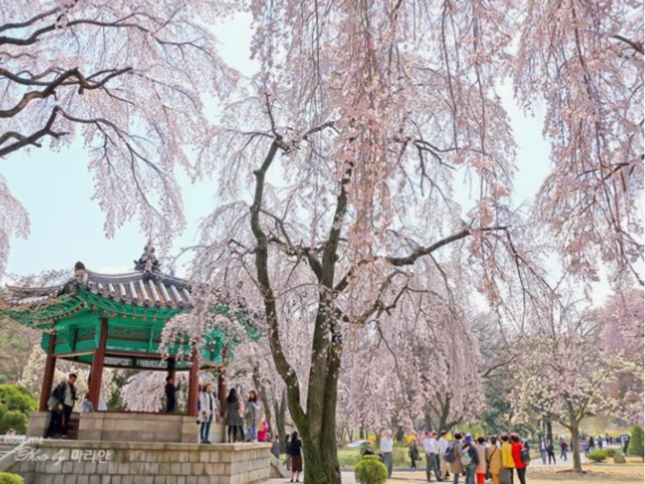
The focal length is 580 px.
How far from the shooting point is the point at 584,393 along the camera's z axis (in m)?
20.9

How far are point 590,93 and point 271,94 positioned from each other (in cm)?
532

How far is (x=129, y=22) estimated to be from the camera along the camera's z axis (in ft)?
29.7

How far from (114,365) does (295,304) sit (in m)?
6.18

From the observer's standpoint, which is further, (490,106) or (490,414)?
(490,414)

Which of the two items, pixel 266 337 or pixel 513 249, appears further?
pixel 266 337

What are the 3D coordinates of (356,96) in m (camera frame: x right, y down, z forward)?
(0.18, -0.80, 3.19)

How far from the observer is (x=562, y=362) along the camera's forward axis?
859cm

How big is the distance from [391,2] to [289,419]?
99.3 ft

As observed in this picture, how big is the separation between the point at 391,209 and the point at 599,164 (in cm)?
126

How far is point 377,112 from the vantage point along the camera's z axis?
3293 millimetres

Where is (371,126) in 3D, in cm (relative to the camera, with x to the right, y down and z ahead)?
(28, -65, 327)

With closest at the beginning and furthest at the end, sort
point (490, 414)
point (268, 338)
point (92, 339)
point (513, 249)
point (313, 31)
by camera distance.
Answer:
point (313, 31), point (513, 249), point (268, 338), point (92, 339), point (490, 414)

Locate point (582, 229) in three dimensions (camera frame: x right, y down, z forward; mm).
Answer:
(1714, -83, 3846)

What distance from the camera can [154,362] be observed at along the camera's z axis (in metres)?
13.7

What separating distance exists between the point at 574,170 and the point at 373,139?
1424 millimetres

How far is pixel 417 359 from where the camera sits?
34.8ft

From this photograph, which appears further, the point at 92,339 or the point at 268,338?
the point at 92,339

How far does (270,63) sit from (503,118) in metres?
4.66

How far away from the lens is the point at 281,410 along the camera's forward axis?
23.8 m

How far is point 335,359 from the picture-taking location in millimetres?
9641

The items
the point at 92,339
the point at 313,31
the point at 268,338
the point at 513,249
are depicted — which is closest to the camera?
the point at 313,31

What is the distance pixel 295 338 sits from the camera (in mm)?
11281
